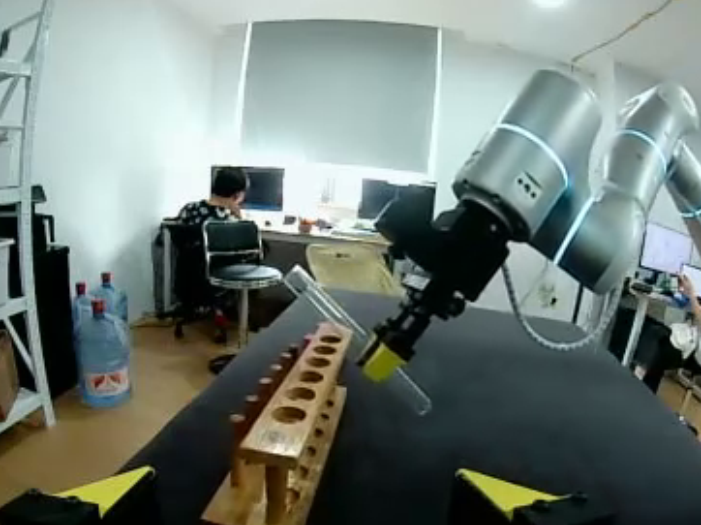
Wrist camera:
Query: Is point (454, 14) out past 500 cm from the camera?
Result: No
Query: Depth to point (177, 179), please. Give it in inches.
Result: 112.2 in
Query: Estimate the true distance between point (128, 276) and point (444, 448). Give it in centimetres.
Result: 266.0 cm
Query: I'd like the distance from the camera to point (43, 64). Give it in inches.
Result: 57.9 in
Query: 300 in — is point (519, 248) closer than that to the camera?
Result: Yes
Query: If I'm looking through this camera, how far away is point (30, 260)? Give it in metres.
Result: 1.183 m
